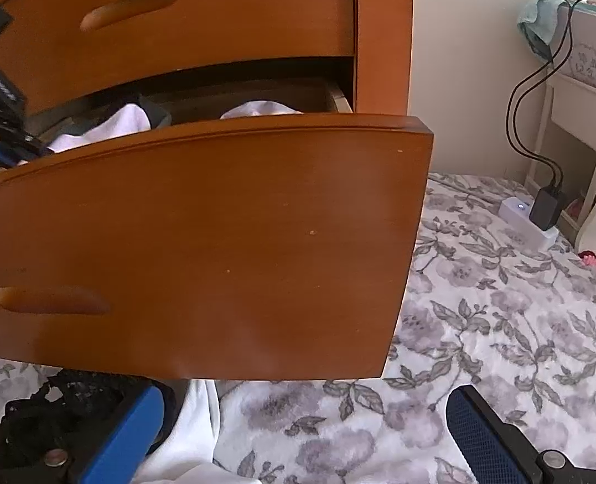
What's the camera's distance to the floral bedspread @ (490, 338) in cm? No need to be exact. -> It's about 34cm away.
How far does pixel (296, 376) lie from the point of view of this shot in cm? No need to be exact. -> 19cm or so.
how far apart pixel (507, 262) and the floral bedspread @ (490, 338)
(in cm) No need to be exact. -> approx 16cm
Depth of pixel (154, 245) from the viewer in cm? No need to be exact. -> The camera is 13cm from pixel (154, 245).
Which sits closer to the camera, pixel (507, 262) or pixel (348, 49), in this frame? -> Pretty sure it's pixel (348, 49).
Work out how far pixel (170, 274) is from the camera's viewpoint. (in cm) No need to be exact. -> 14cm or so.
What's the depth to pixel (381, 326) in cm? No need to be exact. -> 16cm.
